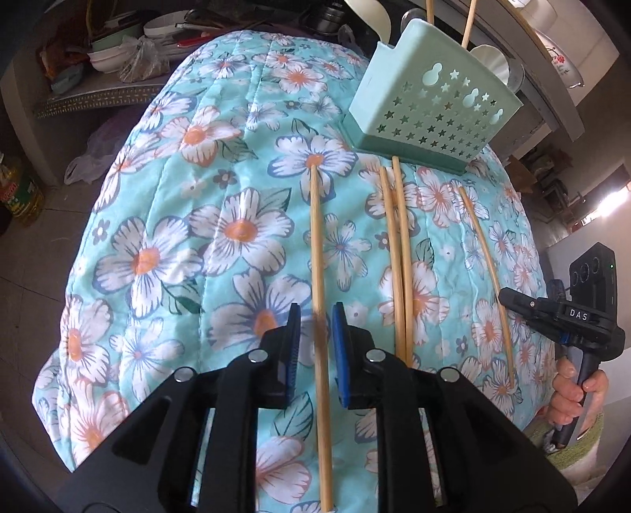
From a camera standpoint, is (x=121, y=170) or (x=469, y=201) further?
(x=469, y=201)

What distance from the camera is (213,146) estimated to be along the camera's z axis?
6.15 inches

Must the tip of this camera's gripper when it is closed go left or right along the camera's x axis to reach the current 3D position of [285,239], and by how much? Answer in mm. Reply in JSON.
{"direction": "left", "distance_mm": 20}

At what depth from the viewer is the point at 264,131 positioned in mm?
181

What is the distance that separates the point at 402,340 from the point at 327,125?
0.198m

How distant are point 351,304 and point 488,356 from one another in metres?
0.157

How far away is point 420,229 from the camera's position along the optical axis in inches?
7.94

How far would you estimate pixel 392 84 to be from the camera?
15.4 centimetres

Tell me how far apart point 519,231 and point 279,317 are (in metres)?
0.365

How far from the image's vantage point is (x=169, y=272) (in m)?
0.120

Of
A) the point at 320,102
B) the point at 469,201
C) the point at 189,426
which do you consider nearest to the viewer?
the point at 189,426

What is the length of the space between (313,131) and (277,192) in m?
0.079

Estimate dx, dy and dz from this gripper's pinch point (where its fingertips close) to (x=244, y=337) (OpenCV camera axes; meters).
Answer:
(-0.038, 0.011, -0.011)

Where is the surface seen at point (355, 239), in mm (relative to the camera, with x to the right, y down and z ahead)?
(27, -8, 172)

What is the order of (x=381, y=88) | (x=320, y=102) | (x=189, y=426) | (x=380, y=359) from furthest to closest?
(x=320, y=102), (x=381, y=88), (x=380, y=359), (x=189, y=426)

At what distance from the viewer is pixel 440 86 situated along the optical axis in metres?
0.155

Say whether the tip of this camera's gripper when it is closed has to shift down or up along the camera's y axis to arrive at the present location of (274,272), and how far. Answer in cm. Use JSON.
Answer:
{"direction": "up", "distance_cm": 2.2}

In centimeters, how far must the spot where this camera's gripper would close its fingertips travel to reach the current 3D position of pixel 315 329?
1.0

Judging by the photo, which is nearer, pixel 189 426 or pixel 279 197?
pixel 189 426

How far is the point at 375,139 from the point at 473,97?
11.6 cm

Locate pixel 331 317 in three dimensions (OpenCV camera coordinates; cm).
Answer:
(0.8, 3.9, 14.0)

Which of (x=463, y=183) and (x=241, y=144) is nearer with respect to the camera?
(x=241, y=144)

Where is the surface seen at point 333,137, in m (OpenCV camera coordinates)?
(0.015, -0.105, 0.207)

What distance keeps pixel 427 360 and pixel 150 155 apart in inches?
10.20

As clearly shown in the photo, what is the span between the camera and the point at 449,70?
0.454 feet

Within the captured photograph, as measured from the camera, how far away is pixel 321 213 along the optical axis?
170 mm

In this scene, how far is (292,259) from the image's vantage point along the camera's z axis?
0.487ft
